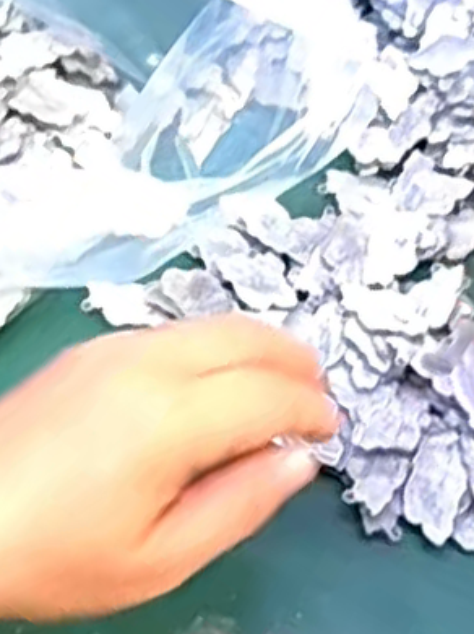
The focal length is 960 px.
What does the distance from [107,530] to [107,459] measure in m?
0.02

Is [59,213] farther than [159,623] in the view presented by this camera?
Yes

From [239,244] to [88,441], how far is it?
19.6 cm

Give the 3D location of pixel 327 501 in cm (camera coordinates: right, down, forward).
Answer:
(3.5, 7.0, 37.5)

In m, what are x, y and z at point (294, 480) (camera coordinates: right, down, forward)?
(0.017, 0.047, 0.283)

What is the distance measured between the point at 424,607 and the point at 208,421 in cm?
14.4

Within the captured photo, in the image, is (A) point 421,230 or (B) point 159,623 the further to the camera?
(A) point 421,230

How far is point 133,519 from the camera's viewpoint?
25.5 cm

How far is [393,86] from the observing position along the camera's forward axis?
18.54 inches

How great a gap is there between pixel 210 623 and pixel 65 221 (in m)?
0.18

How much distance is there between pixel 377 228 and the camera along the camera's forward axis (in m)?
0.43

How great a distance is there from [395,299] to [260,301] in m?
0.06

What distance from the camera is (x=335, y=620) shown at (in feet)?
1.17

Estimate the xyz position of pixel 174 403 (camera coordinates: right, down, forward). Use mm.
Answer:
(-17, 23, 260)

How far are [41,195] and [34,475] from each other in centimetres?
20.3

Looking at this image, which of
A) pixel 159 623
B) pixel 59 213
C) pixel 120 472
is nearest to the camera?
pixel 120 472

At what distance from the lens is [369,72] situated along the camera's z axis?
0.47m

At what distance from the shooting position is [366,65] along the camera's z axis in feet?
1.55

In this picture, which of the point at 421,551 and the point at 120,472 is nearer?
the point at 120,472

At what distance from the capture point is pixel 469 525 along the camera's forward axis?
0.37m

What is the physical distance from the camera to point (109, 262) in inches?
16.77

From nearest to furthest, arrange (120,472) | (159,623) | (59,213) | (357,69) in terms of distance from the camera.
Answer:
1. (120,472)
2. (159,623)
3. (59,213)
4. (357,69)

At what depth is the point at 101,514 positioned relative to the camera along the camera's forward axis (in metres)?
0.25
